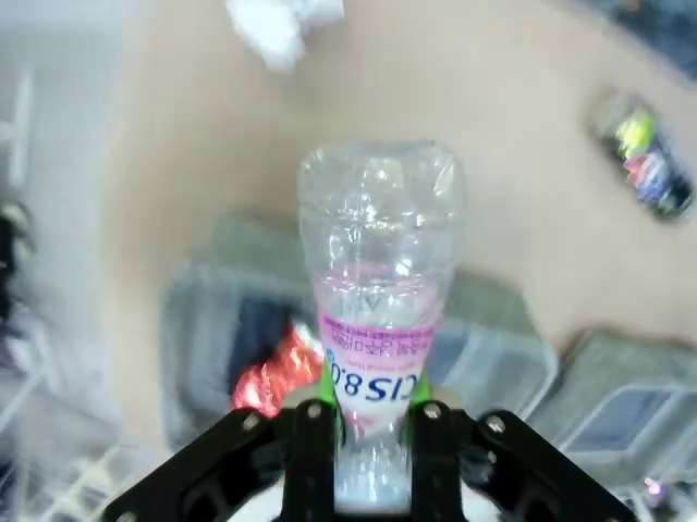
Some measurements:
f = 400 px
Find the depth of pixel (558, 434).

33.0 centimeters.

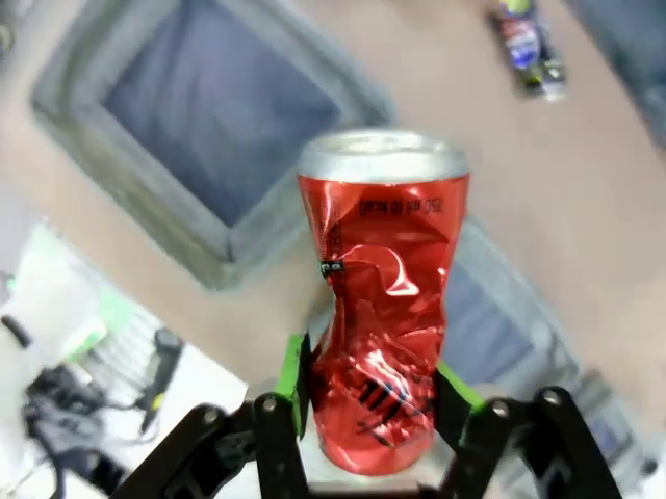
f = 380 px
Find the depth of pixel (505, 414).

9.2 centimeters.

